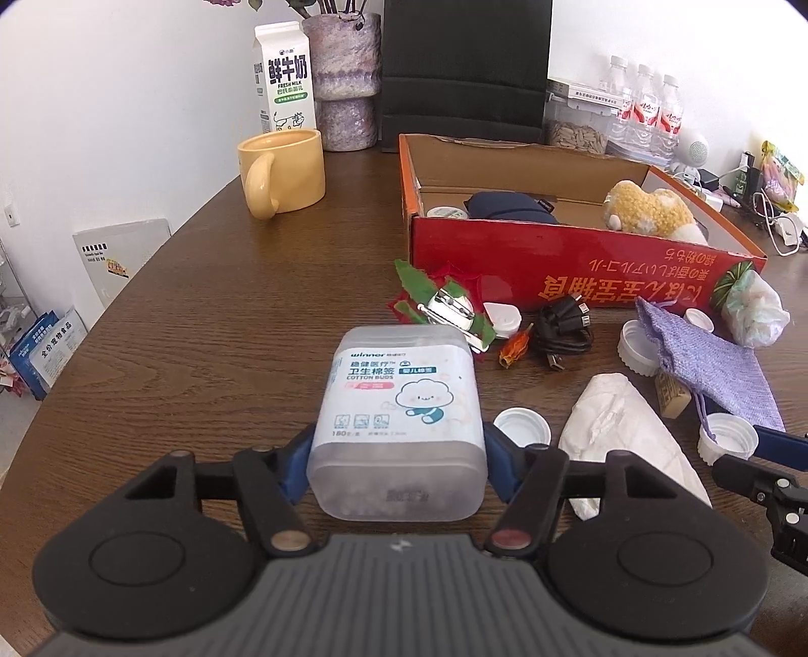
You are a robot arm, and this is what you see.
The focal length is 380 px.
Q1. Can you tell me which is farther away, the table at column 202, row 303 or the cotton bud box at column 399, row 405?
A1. the table

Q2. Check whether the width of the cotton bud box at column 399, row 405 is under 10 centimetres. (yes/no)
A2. yes

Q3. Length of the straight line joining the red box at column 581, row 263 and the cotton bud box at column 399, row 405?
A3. about 16.4 centimetres

